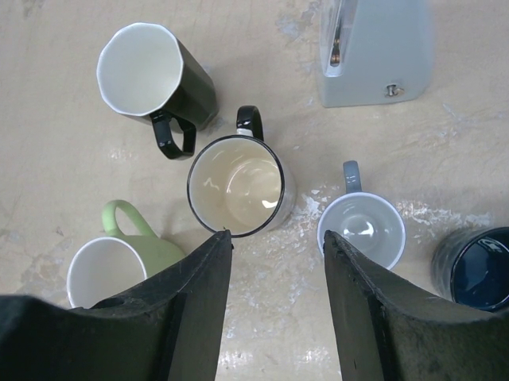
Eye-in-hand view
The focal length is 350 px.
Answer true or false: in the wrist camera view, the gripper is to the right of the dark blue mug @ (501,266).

false

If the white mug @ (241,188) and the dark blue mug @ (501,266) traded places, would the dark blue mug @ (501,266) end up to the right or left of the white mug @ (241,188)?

left

